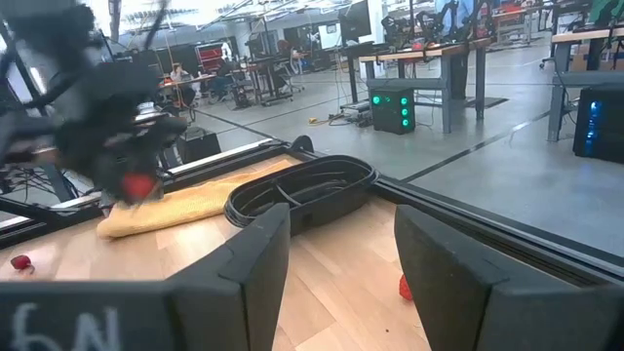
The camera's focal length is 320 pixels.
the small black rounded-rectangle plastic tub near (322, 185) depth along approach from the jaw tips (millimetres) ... 416
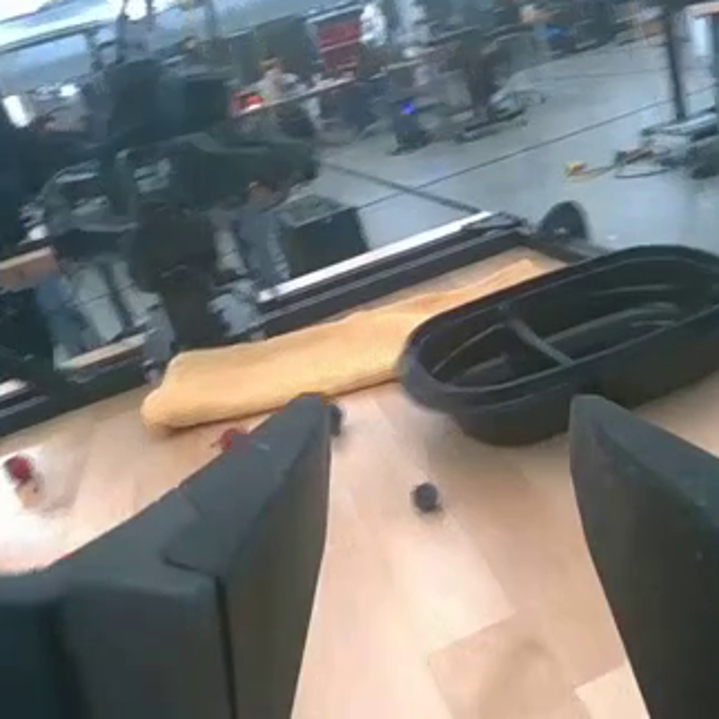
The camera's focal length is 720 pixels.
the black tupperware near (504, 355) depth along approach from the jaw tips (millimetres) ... 368
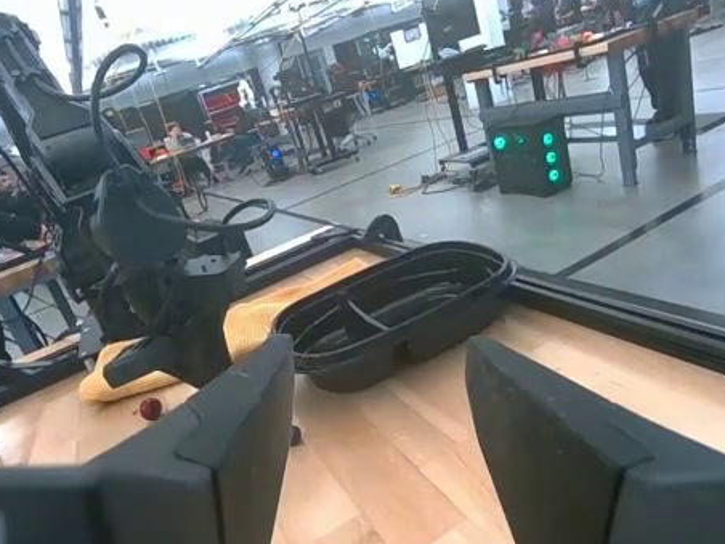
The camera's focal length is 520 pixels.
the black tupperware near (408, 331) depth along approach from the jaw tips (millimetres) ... 289
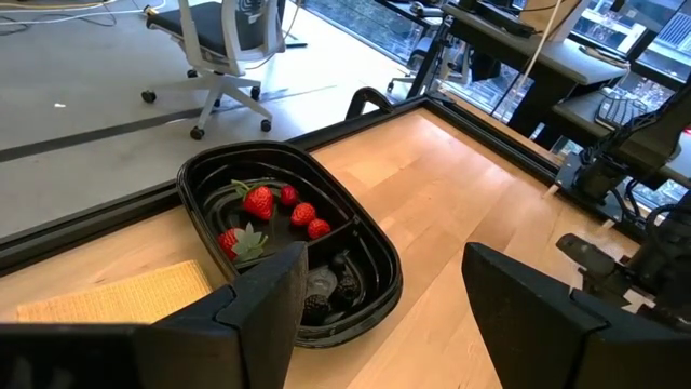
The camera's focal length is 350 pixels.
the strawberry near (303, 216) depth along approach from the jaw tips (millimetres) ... 256
